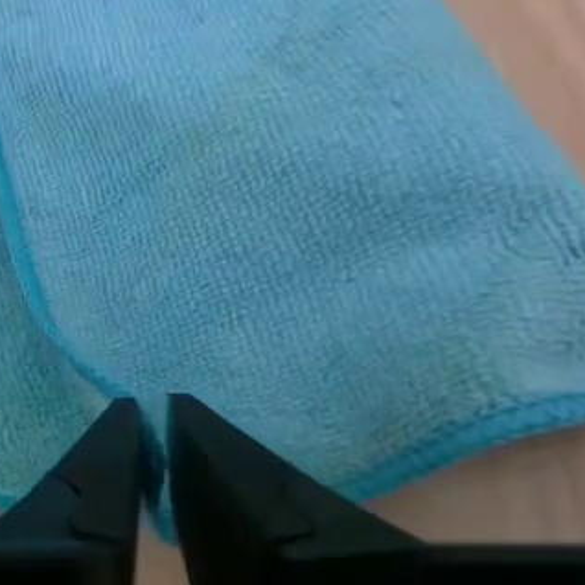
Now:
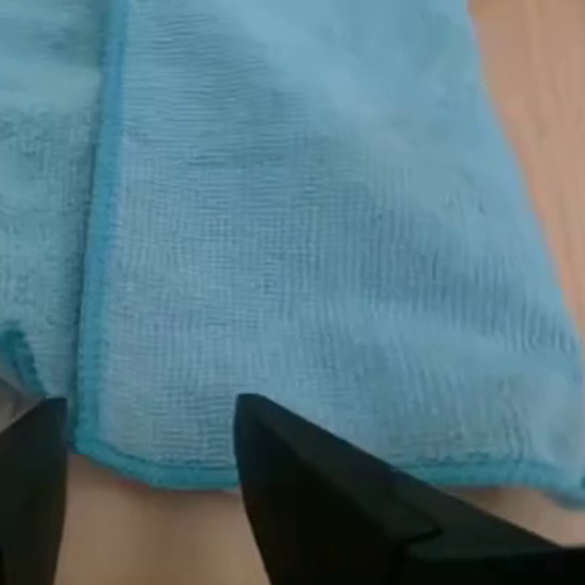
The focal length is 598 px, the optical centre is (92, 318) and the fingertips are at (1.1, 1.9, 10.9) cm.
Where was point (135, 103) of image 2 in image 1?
[25, 185]
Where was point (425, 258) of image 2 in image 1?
[350, 192]
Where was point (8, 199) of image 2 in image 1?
out of view
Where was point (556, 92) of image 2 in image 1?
out of view
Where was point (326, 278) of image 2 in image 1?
[261, 261]
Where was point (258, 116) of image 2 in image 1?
[132, 137]
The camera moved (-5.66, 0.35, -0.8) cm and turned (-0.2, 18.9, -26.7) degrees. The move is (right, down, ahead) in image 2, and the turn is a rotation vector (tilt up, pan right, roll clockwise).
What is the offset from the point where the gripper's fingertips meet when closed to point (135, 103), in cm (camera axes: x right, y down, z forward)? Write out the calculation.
In image 1: (25, 185)
Lens distortion: small
With the camera's turn undone = (25, 185) rotated by (0.2, -18.9, 26.7) degrees = (-106, 108)
Parallax in x = -106 - 135 = -241 px
Pixels from centre = -106 - 92 = -198 px
Depth = (focal length × move right - pixels from centre × move ahead) / parallax = (598 × (-5.66) - (-198) × (-0.8)) / (-241) = (-3384.68 - 158.4) / (-241) = -3543.08 / (-241) = 14.7 cm
Right of the camera = (x - centre x) × depth / focal length = (135 - 92) × 14.7 / 598 = 1.1 cm
Down from the camera = (y - centre y) × depth / focal length = (103 - 318) × 14.7 / 598 = -5.3 cm
Offset = (right, down, depth) - fingertips = (1.1, -5.3, 14.7) - (1.1, 1.9, 10.9) = (0.0, -7.2, 3.8) cm
If I closed now, would that point be between the fingertips? no
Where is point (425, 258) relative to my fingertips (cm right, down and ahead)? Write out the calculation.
In image 1: (350, 192)
Lens distortion: small
With the camera's turn undone = (350, 192) rotated by (0.2, -18.9, 26.7) degrees = (171, 276)
Parallax in x = 171 - 425 = -254 px
Pixels from centre = 171 - 92 = 79 px
Depth = (focal length × move right - pixels from centre × move ahead) / parallax = (598 × (-5.66) - 79 × (-0.8)) / (-254) = (-3384.68 - (-63.2)) / (-254) = -3321.48 / (-254) = 13.1 cm
Right of the camera = (x - centre x) × depth / focal length = (425 - 92) × 13.1 / 598 = 7.3 cm
Down from the camera = (y - centre y) × depth / focal length = (258 - 318) × 13.1 / 598 = -1.3 cm
Offset = (right, down, depth) - fingertips = (7.3, -1.3, 13.1) - (1.1, 1.9, 10.9) = (6.2, -3.2, 2.2) cm
If I closed now, would that point be between the fingertips? no
